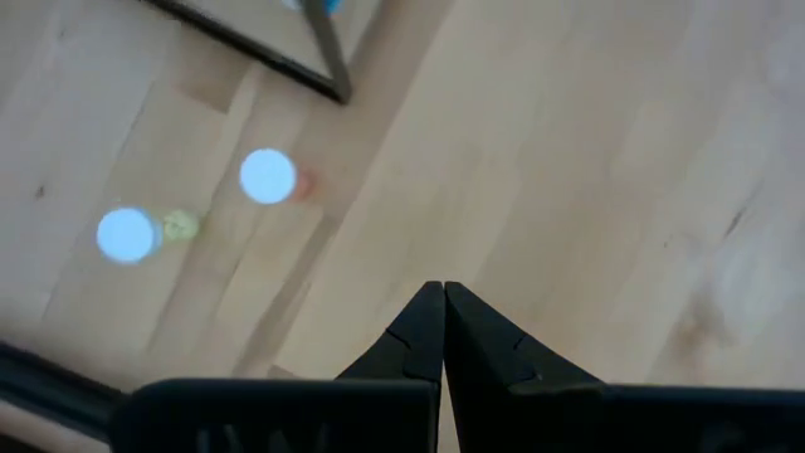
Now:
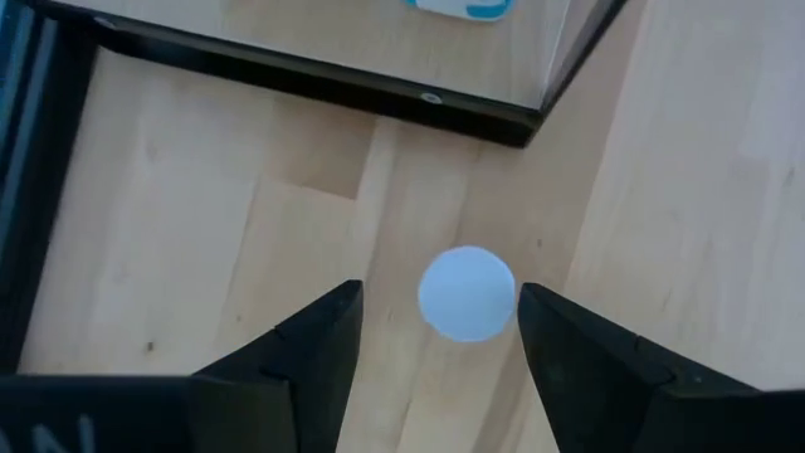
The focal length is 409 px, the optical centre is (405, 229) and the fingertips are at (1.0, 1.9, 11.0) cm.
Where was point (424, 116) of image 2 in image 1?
[283, 68]
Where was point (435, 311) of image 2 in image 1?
[251, 187]
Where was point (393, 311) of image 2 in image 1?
[237, 196]
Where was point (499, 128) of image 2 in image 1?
[328, 89]
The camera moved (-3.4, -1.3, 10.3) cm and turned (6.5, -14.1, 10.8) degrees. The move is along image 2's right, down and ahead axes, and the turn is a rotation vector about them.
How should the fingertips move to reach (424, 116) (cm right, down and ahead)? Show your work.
Match in image 1: (283, 68)
Lens distortion: small
Corrected for the turn = (283, 68) rotated by (-6.5, 14.1, -10.8) degrees = (368, 140)
Parallax in x = 368 - 424 = -56 px
Pixels from centre = 368 - 405 = -37 px
Depth = (focal length · move right - pixels from centre · move ahead) / parallax = (409 · (-3.4) - (-37) · 10.3) / (-56) = (-1390.6 - (-381.1)) / (-56) = -1009.5 / (-56) = 18.0 cm
Right of the camera = (x - centre x) · depth / focal length = (424 - 405) · 18.0 / 409 = 0.8 cm
Down from the camera = (y - centre y) · depth / focal length = (116 - 229) · 18.0 / 409 = -5.0 cm
Offset = (right, down, depth) - fingertips = (0.8, -5.0, 18.0) - (1.0, 1.9, 11.0) = (-0.2, -6.9, 7.0) cm
If I closed now, would that point be between the fingertips? no
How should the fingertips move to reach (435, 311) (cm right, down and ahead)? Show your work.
Match in image 1: (251, 187)
Lens distortion: small
Corrected for the turn = (251, 187) rotated by (-6.5, 14.1, -10.8) degrees = (357, 253)
Parallax in x = 357 - 435 = -78 px
Pixels from centre = 357 - 405 = -48 px
Depth = (focal length · move right - pixels from centre · move ahead) / parallax = (409 · (-3.4) - (-48) · 10.3) / (-78) = (-1390.6 - (-494.4)) / (-78) = -896.2 / (-78) = 11.5 cm
Right of the camera = (x - centre x) · depth / focal length = (435 - 405) · 11.5 / 409 = 0.8 cm
Down from the camera = (y - centre y) · depth / focal length = (311 - 229) · 11.5 / 409 = 2.3 cm
Offset = (right, down, depth) - fingertips = (0.8, 2.3, 11.5) - (1.0, 1.9, 11.0) = (-0.2, 0.4, 0.5) cm
If I closed now, would that point be between the fingertips? yes
